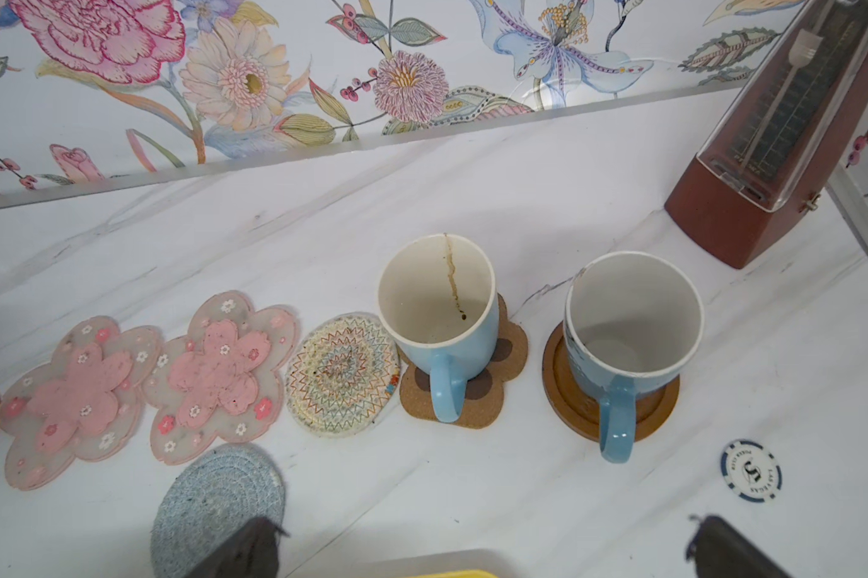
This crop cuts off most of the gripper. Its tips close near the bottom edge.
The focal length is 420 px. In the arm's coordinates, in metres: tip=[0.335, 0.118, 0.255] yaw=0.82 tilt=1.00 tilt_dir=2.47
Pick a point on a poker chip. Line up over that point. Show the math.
Poker chip: pixel (750, 468)
Where the gripper would land: (518, 554)
Offset right in the image ~ 0.174 m
Offset up in the image ~ 0.050 m
Image right, in the arm's axes = (cos(yaw), sin(yaw)) = (cos(0.82), sin(0.82)) = (0.682, 0.731)
Image up, in the arm's axes = (-sin(yaw), cos(yaw)) = (-0.731, 0.682)
Move = offset right * image right + offset up * image up = 0.174 * (0.682, 0.731) + 0.050 * (-0.731, 0.682) = (0.082, 0.161) m
New position = tip + move = (0.335, 0.118) + (0.082, 0.161) = (0.417, 0.279) m
Distance to move = sqrt(0.082**2 + 0.161**2) = 0.181 m
Lined up already (within 0.02 m)? 0.181 >= 0.02, so no
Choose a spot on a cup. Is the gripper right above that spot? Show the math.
Cup: pixel (632, 313)
Where the gripper would land: (518, 554)
Offset right in the image ~ 0.096 m
Offset up in the image ~ 0.145 m
Image right, in the arm's axes = (cos(yaw), sin(yaw)) = (cos(0.82), sin(0.82)) = (0.682, 0.731)
Image up, in the arm's axes = (-sin(yaw), cos(yaw)) = (-0.731, 0.682)
Move = offset right * image right + offset up * image up = 0.096 * (0.682, 0.731) + 0.145 * (-0.731, 0.682) = (-0.041, 0.169) m
New position = tip + move = (0.335, 0.118) + (-0.041, 0.169) = (0.294, 0.287) m
Distance to move = sqrt((-0.041)**2 + 0.169**2) = 0.174 m
Lined up (within 0.02 m)? 0.174 >= 0.02, so no
